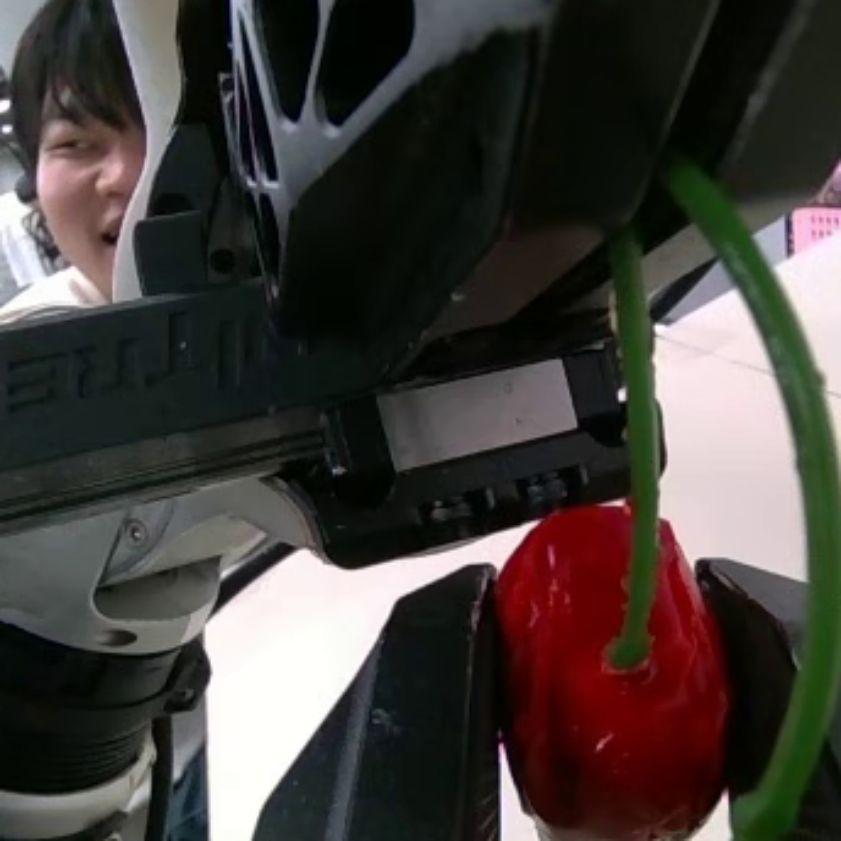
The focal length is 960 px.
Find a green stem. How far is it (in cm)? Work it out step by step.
Position in the image: (629, 651)
Edges: (634, 233), (634, 668)
Size in the image = 668 - 233 = 435 px
Real size ≈ 3.3 cm
Distance from the camera = focal length * real size / size in the image = 960 * 3.3 / 435 = 7.3 cm
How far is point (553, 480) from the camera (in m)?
0.11
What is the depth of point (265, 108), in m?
0.07
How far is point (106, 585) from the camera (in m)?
0.19
